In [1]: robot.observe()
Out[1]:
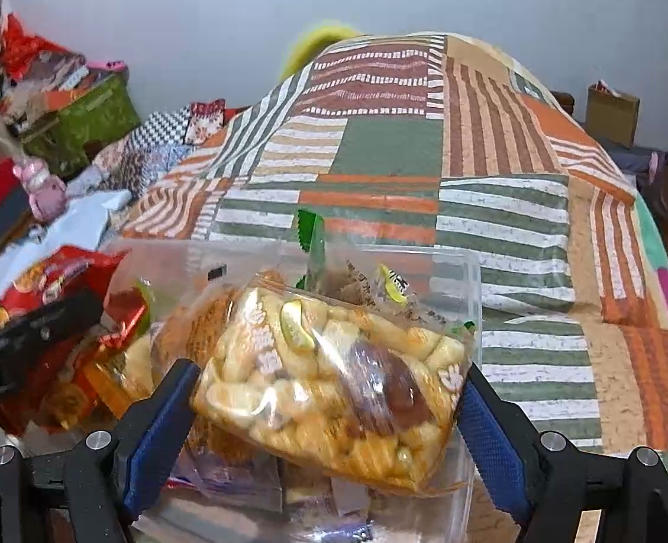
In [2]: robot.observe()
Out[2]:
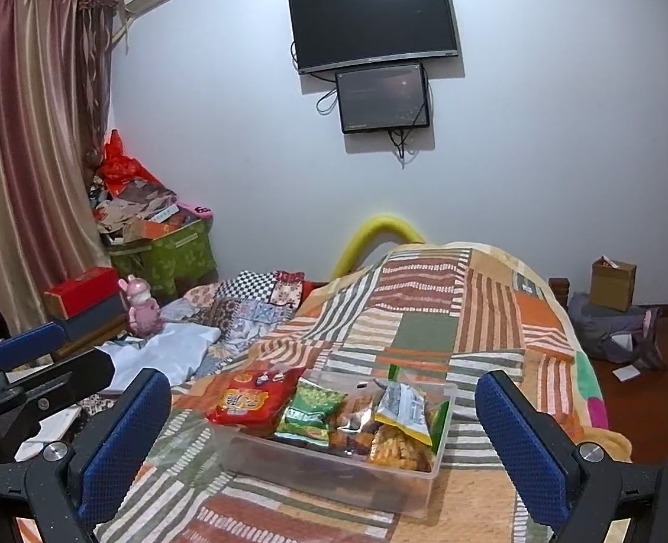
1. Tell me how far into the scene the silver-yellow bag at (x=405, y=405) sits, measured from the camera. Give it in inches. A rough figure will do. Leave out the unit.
14
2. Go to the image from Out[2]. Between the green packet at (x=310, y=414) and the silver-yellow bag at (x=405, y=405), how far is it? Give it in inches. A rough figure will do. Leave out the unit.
4
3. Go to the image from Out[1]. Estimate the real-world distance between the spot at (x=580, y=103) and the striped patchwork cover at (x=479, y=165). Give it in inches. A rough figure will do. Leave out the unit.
54
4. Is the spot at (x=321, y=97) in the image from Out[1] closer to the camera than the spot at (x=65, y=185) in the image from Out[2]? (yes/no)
yes
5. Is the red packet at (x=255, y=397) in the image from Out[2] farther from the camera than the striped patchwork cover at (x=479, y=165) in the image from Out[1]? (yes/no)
yes
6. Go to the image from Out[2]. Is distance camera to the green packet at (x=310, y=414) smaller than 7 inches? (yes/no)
no
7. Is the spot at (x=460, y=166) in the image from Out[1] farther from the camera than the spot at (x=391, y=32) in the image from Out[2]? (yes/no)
no
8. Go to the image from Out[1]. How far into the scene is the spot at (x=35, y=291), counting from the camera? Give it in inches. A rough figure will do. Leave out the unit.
6
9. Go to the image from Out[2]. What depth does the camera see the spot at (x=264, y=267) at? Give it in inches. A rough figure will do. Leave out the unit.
79
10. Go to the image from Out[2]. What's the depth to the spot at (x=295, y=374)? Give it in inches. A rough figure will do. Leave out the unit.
16
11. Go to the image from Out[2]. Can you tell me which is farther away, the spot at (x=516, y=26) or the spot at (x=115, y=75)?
spot at (x=115, y=75)
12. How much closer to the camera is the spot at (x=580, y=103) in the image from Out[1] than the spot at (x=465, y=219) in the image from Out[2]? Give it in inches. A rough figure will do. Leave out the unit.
17
